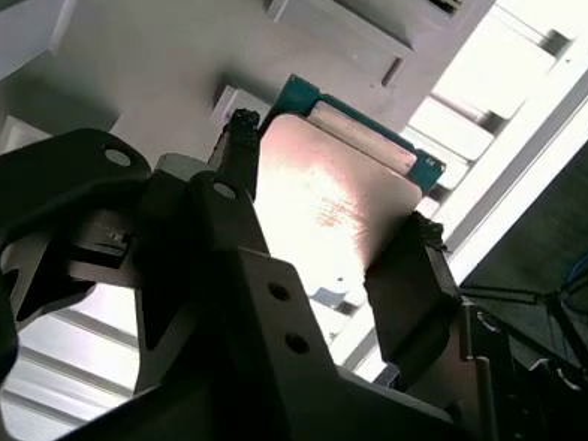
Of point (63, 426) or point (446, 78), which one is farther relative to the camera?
point (63, 426)

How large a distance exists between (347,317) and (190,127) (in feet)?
0.437

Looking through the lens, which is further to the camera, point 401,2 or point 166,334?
point 401,2

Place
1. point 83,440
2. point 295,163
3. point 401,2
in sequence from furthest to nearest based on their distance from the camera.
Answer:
point 401,2 → point 295,163 → point 83,440

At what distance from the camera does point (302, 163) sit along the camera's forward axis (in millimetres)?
143

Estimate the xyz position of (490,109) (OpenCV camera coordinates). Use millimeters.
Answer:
(85, -48, 261)

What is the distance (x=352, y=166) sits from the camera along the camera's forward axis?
0.145 metres

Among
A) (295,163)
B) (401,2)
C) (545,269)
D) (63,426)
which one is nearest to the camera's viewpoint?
(295,163)

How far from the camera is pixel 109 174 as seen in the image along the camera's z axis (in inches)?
3.96

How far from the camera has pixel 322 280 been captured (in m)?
0.158

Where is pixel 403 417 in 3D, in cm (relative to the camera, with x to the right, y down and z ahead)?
(1.5, 2.8, 8.3)

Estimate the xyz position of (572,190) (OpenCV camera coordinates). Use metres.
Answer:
(0.560, -0.060, 1.201)

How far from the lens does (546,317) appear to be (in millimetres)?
1259

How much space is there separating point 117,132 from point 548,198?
44.12 inches

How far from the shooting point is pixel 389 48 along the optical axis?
0.231 meters

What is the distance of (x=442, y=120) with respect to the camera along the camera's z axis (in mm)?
263

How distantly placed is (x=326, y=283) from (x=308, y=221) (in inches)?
0.75

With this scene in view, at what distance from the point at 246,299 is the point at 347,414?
0.068ft

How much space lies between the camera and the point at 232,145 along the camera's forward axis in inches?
5.15

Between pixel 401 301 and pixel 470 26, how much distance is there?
0.142m

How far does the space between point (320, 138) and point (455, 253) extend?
176 mm

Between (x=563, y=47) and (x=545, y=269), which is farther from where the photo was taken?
(x=545, y=269)

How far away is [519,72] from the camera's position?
0.826ft
